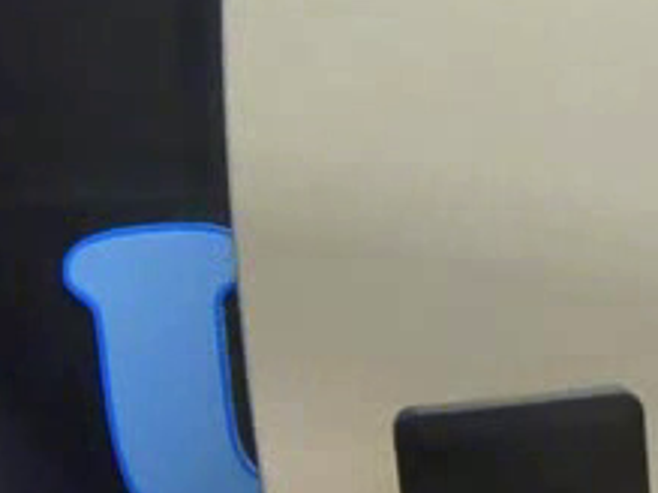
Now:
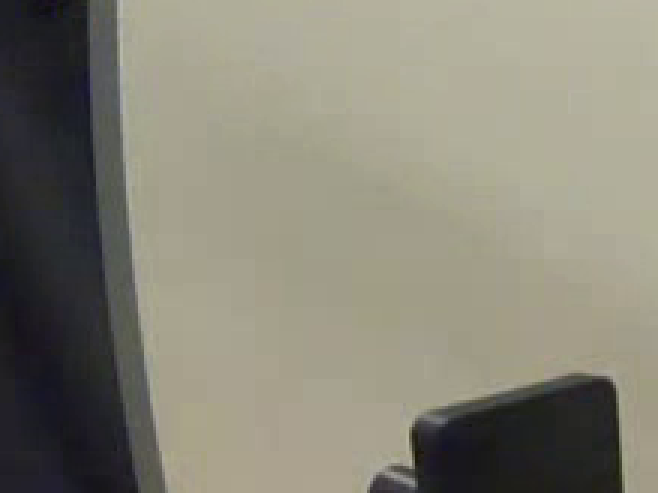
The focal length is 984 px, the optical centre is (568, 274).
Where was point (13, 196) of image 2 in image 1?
out of view
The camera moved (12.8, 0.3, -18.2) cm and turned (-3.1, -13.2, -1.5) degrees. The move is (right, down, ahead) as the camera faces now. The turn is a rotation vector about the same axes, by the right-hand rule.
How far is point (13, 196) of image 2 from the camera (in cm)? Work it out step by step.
In image 1: out of view, so can't triangulate
Estimated depth ≈ 95.6 cm
